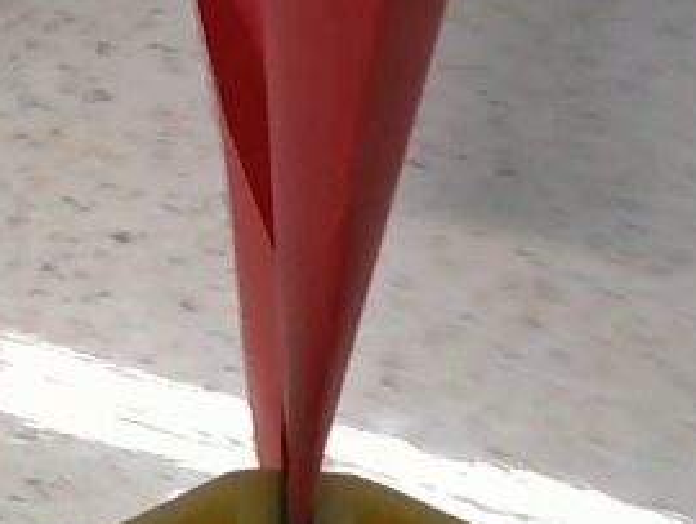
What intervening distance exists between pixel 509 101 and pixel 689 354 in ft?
0.23

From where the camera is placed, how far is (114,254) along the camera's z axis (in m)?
0.26

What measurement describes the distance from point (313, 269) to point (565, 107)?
166 mm

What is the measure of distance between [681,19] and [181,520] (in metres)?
0.18

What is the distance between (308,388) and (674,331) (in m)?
0.17

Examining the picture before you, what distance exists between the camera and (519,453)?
25.2 cm

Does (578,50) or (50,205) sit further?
(50,205)

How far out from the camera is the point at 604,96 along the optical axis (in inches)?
9.01

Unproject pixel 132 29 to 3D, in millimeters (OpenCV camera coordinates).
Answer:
(-54, -58, 246)

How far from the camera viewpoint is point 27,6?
0.819ft

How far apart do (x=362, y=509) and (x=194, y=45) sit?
17.9cm

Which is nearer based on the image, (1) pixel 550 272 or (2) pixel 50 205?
(1) pixel 550 272

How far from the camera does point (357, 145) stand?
7.2 cm

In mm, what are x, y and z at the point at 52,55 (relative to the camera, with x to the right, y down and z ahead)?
(-76, -53, 251)

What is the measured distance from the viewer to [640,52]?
22.5 centimetres

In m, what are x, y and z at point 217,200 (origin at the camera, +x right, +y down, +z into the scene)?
(-0.033, -0.016, 0.251)

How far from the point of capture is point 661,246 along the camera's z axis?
234 millimetres

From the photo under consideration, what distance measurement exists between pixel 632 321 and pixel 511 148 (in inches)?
1.91

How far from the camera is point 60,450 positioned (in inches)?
10.86

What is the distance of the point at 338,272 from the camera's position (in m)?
0.08
